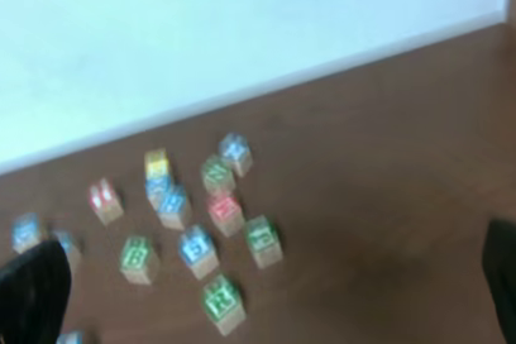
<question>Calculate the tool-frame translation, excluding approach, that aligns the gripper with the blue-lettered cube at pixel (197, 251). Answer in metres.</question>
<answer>0.072 m to the left, 0.247 m down</answer>
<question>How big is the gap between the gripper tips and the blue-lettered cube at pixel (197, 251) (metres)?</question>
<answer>roughly 0.372 m</answer>
